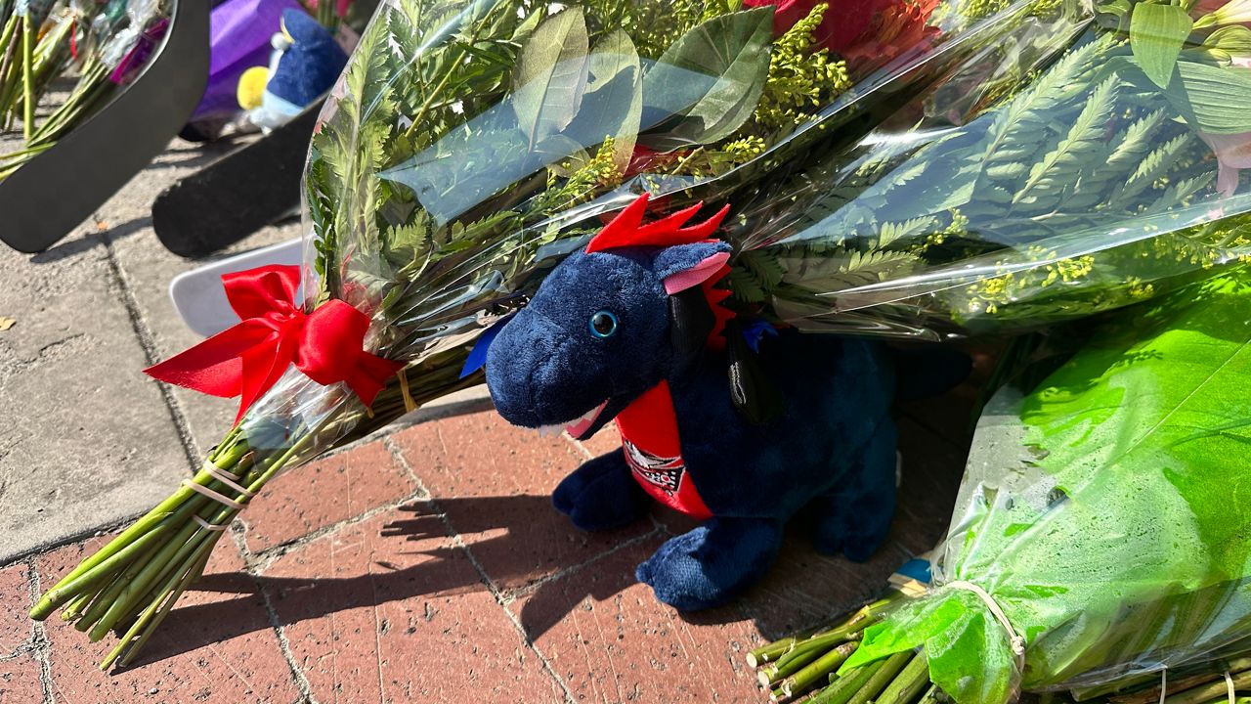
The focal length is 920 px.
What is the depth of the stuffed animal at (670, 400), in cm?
45.9
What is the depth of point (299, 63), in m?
0.78
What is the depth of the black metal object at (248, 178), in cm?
72.2
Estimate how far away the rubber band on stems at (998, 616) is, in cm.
39.4
